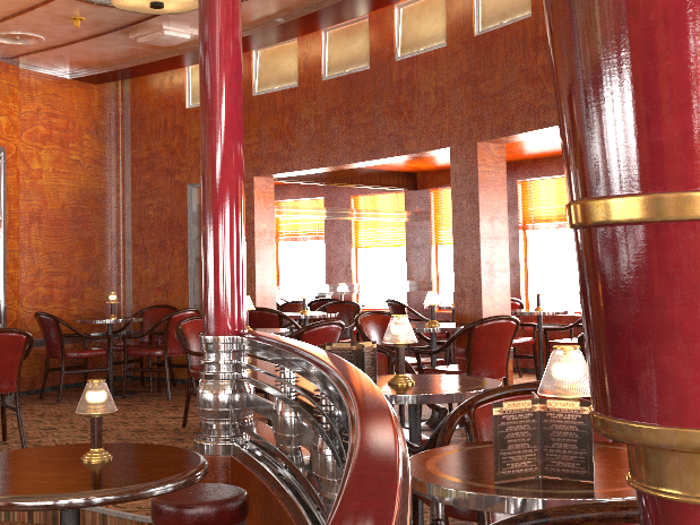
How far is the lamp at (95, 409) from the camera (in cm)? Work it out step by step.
Edge pixels: (92, 379), (103, 464)
True size ≈ 27.4 cm
Apparent size = √((103 − 92)² + (464 − 379)²) = 86 px
Focal length ≈ 1000 px
Depth = focal length × true size / apparent size = 1000 × 27.4 / 86 = 318.6 cm
